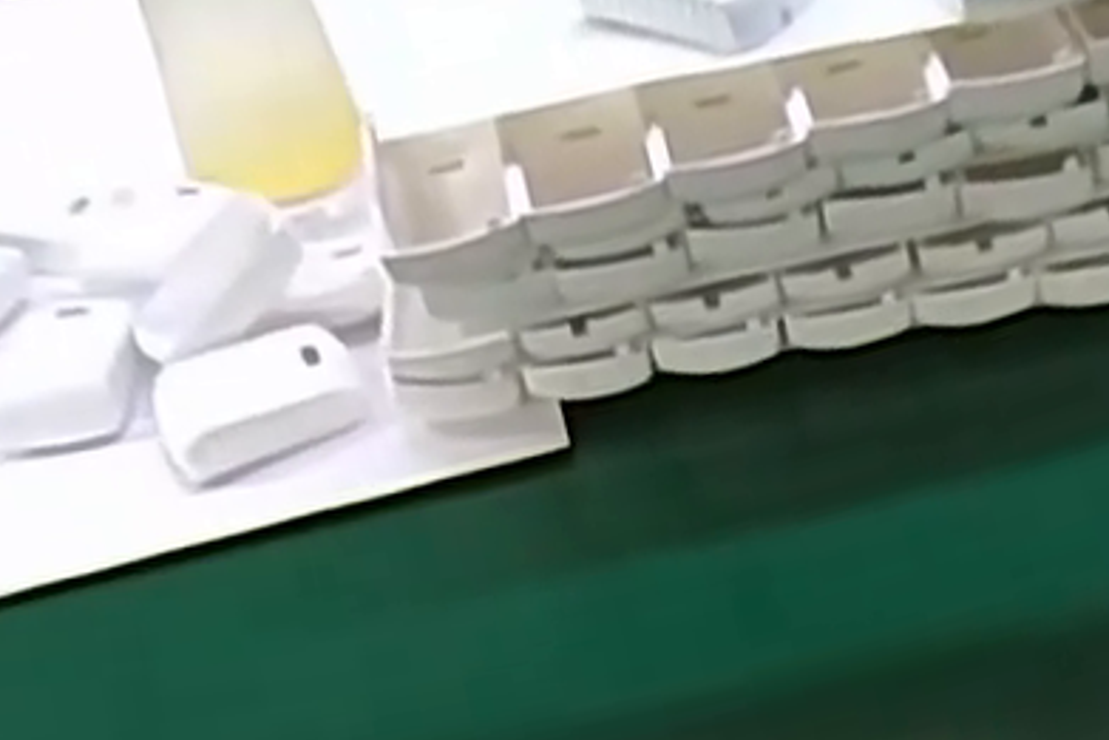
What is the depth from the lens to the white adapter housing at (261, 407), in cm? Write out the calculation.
Opposite edges: (159, 437), (360, 370)
Real span across the view ≈ 6.6 cm
Span in the image = sqrt((360 - 159)^2 + (437 - 370)^2) = 212 px
Focal length ≈ 1830 px
Distance = focal length * real span / span in the image = 1830 * 6.6 / 212 = 57.0 cm
